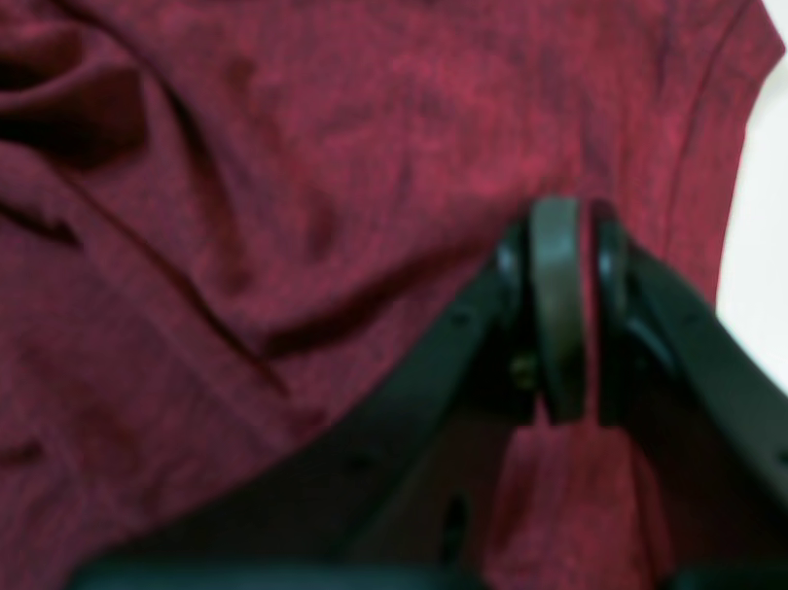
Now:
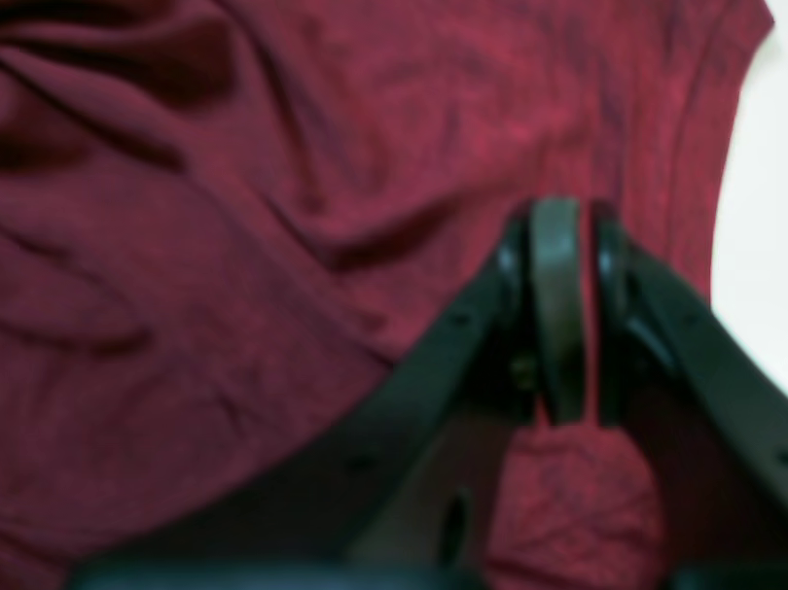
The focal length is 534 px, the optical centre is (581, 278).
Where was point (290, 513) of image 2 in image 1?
on the gripper
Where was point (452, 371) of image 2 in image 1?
on the gripper
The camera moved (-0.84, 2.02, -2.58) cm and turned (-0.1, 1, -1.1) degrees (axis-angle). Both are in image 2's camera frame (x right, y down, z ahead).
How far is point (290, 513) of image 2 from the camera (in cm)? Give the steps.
Match in image 1: it moves with the camera, so can't triangulate
Depth ≈ 5.0 cm
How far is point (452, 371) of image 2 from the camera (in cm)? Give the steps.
Match in image 1: it moves with the camera, so can't triangulate
Depth ≈ 7.2 cm
